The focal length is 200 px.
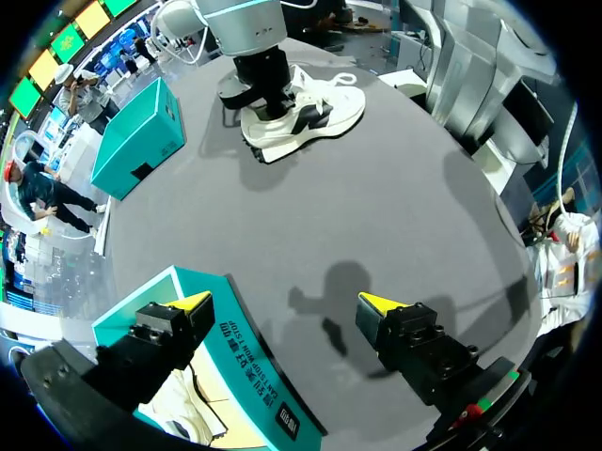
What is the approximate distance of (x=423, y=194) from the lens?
322 millimetres

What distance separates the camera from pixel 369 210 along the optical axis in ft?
1.087

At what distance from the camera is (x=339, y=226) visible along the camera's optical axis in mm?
331

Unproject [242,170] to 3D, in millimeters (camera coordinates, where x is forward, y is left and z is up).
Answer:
(402, 111, 115)

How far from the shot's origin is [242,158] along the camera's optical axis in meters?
0.413

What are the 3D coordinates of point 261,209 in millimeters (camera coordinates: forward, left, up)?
(365, 60, 29)

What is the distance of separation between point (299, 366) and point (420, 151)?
0.484 metres

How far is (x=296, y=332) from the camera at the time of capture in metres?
0.287

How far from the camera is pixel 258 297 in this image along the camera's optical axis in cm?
31.5

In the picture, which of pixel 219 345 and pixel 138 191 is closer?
pixel 219 345

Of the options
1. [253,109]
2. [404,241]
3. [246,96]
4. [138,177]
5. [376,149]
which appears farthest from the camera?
[138,177]

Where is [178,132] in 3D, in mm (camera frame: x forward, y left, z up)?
(450, 329, 264)

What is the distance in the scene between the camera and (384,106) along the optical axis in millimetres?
408

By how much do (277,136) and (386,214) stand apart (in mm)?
240

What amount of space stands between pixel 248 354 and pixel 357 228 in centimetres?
26.3

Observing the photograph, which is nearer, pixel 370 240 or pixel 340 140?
pixel 370 240

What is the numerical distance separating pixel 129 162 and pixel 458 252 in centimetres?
79.9

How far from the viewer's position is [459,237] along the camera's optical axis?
284mm

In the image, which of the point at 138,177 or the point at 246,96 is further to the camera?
the point at 138,177

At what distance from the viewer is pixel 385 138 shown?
37.4 cm

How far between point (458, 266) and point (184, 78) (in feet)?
4.090

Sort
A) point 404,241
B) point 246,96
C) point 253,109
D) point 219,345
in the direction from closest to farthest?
point 219,345
point 246,96
point 404,241
point 253,109

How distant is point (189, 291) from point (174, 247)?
0.702 feet
